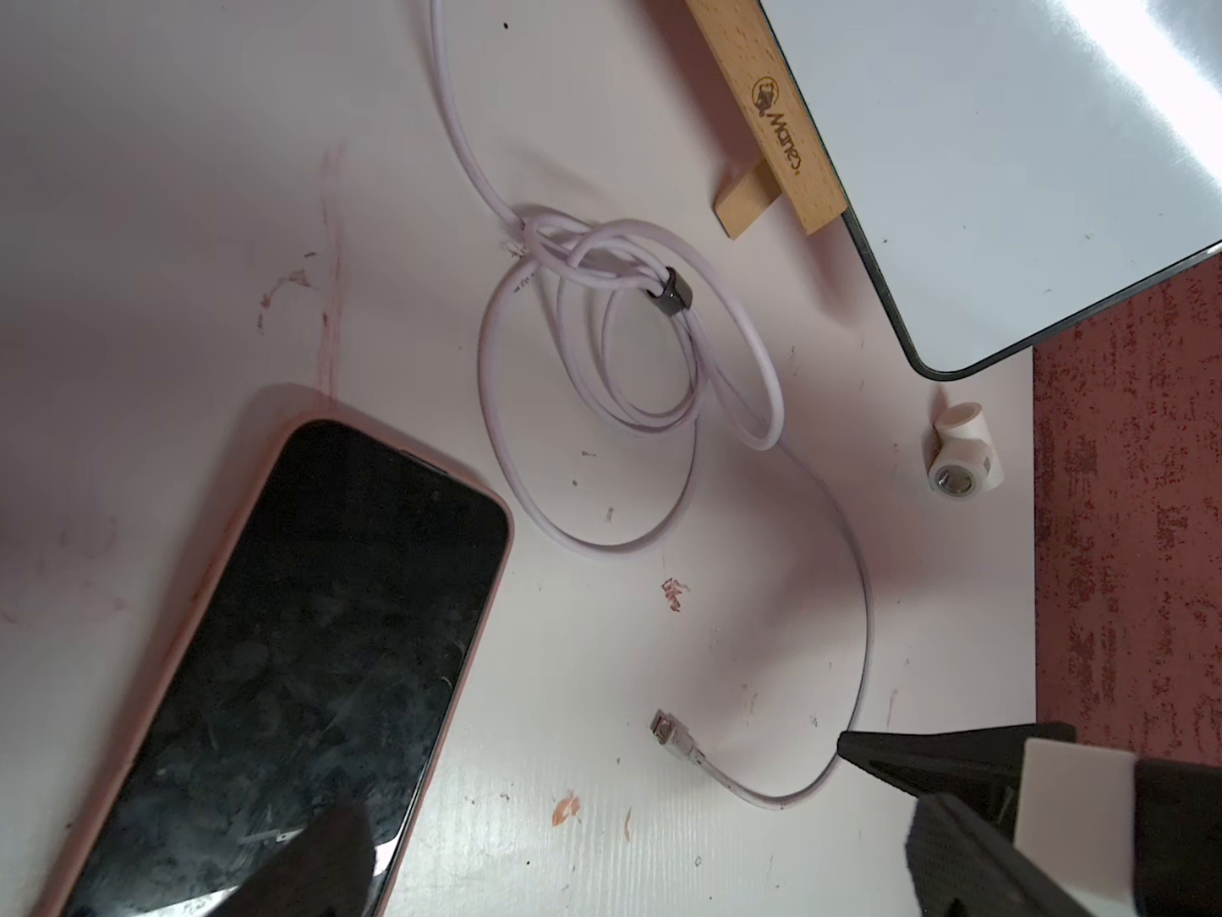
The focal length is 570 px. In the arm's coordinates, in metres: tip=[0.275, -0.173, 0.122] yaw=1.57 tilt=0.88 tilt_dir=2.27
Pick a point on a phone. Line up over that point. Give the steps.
Phone: pixel (312, 685)
Spot straight below the gripper: (408, 698)
Offset right in the picture ≈ -0.026 m
Offset up in the picture ≈ 0.008 m
Picture right, in the arm's axes = (cos(yaw), sin(yaw)) = (cos(1.57), sin(1.57)) = (0.001, 1.000)
Picture up, in the arm's axes = (-sin(yaw), cos(yaw)) = (-1.000, 0.001)
Move = offset right × picture right + offset up × picture up = -0.026 × (0.001, 1.000) + 0.008 × (-1.000, 0.001) = (-0.008, -0.026) m
New position = tip + move = (0.275, -0.173) + (-0.008, -0.026) = (0.267, -0.199) m
Distance to move = √((-0.008)² + (-0.026)²) = 0.027 m
Lined up already (within 0.02 m)? 0.027 ≥ 0.02, so no
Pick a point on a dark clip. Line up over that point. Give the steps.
Dark clip: pixel (673, 301)
Spot straight below the gripper: (408, 698)
Offset right in the picture ≈ 0.105 m
Offset up in the picture ≈ 0.138 m
Picture right, in the arm's axes = (cos(yaw), sin(yaw)) = (cos(1.57), sin(1.57)) = (0.001, 1.000)
Picture up, in the arm's axes = (-sin(yaw), cos(yaw)) = (-1.000, 0.001)
Move = offset right × picture right + offset up × picture up = 0.105 × (0.001, 1.000) + 0.138 × (-1.000, 0.001) = (-0.138, 0.105) m
New position = tip + move = (0.275, -0.173) + (-0.138, 0.105) = (0.137, -0.068) m
Distance to move = √((-0.138)² + 0.105²) = 0.173 m
Lined up already (within 0.02 m)? 0.173 ≥ 0.02, so no
